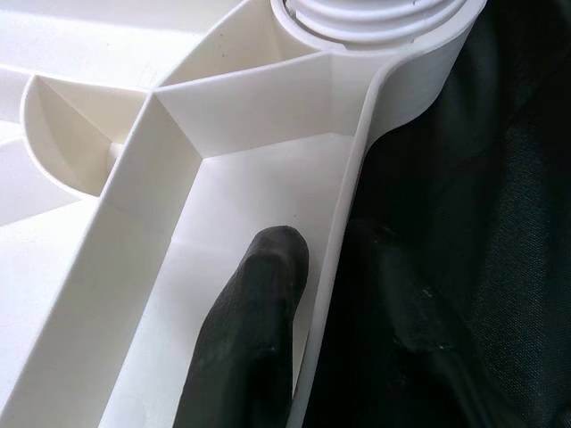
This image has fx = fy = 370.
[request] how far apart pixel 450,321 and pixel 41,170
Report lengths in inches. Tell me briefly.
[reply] From pixel 450,321 to pixel 41,170 it is 5.2 in.
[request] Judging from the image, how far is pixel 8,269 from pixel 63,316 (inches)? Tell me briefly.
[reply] From pixel 8,269 to pixel 63,316 it is 2.5 in.
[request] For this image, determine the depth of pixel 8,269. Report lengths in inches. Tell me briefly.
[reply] The camera's distance to pixel 8,269 comes out to 5.2 in.
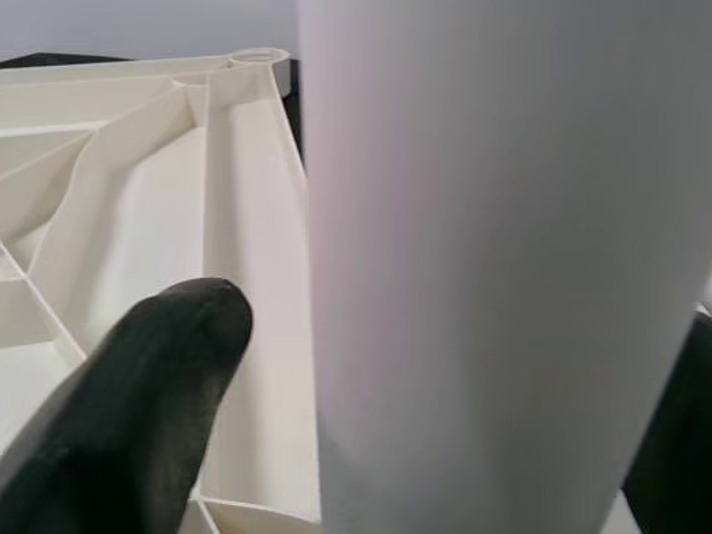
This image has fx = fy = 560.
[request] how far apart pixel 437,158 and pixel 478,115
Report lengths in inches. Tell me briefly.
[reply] From pixel 437,158 to pixel 478,115 it is 0.2 in.
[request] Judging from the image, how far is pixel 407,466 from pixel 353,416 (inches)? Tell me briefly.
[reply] From pixel 407,466 to pixel 353,416 it is 0.3 in.
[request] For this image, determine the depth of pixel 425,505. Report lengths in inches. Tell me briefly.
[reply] The camera's distance to pixel 425,505 comes out to 2.5 in.
